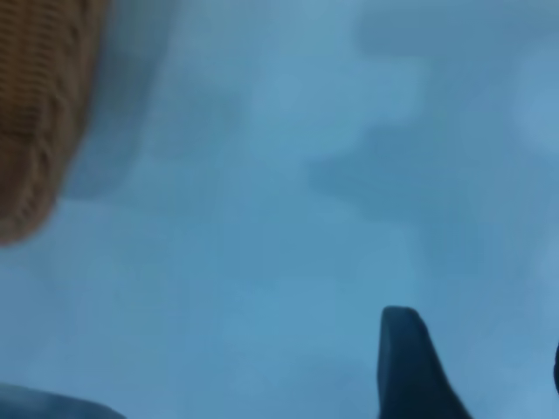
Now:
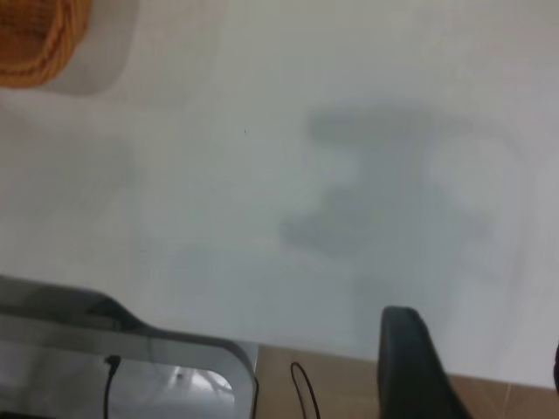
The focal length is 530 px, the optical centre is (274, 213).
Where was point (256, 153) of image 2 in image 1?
[280, 266]
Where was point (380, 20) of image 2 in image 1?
[438, 119]
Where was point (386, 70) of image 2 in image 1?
[443, 178]
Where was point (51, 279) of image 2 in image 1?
[52, 389]
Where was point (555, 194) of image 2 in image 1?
out of view
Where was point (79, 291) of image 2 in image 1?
[82, 402]
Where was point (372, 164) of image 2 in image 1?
[420, 285]
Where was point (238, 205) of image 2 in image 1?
[259, 322]
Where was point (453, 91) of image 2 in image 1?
[527, 205]
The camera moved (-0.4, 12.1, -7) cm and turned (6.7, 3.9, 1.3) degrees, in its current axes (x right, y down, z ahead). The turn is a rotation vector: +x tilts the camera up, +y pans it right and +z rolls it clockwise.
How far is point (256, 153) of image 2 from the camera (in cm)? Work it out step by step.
In image 1: (280, 266)
Lens distortion: small
Without the rotation = (280, 266) rotated by (-6.7, -3.9, -1.3) degrees = (246, 330)
Shift in y = 330 − 153 = 177 px
Pixels from centre = 330 − 213 = 117 px
Depth = (focal length × move down − pixels from centre × move ahead) / shift = (530 × 12.1 − 117 × (-7)) / 177 = (6413 − (-819)) / 177 = 7232 / 177 = 40.9 cm
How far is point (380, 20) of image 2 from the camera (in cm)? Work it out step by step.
In image 1: (438, 119)
Lens distortion: small
Without the rotation = (438, 119) rotated by (-6.7, -3.9, -1.3) degrees = (396, 180)
Shift in y = 180 − 20 = 160 px
Pixels from centre = 180 − 213 = -33 px
Depth = (focal length × move down − pixels from centre × move ahead) / shift = (530 × 12.1 − (-33) × (-7)) / 160 = (6413 − 231) / 160 = 6182 / 160 = 38.6 cm
